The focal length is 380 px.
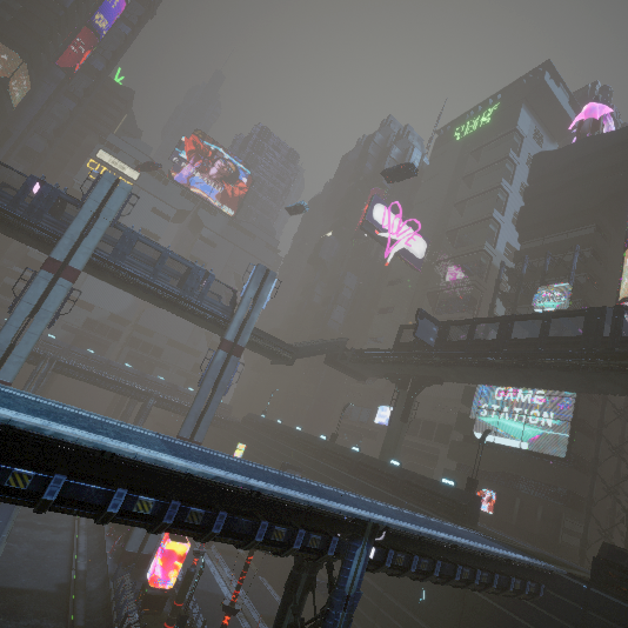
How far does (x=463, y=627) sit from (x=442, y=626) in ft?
4.78

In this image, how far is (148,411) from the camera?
181 feet

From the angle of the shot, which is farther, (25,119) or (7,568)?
(25,119)

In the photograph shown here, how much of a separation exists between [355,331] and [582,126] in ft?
156

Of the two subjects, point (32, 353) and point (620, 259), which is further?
point (32, 353)

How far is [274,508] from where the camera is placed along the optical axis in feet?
35.6

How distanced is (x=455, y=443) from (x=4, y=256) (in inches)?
3768

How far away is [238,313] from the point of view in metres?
35.4

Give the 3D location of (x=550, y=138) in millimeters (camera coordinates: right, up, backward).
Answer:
(43451, 31987, -67292)

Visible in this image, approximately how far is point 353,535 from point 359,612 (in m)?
19.1

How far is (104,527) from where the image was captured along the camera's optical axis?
3508cm

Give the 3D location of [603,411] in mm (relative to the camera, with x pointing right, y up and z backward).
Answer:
(23646, -7922, -28929)

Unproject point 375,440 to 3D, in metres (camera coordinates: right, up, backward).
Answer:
(9.24, -18.68, -54.23)

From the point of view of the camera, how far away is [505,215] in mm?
58058

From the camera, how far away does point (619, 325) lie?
2120 centimetres

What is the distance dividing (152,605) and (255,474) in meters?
20.1

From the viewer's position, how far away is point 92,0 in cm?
8442

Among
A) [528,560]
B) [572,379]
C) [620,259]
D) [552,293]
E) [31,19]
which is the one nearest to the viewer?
[528,560]

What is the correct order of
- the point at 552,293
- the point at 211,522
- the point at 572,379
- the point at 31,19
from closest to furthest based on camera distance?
1. the point at 211,522
2. the point at 572,379
3. the point at 552,293
4. the point at 31,19

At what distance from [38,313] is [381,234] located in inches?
1833

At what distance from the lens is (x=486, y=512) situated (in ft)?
105

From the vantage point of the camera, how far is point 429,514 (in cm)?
2485

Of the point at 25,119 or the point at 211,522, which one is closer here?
the point at 211,522
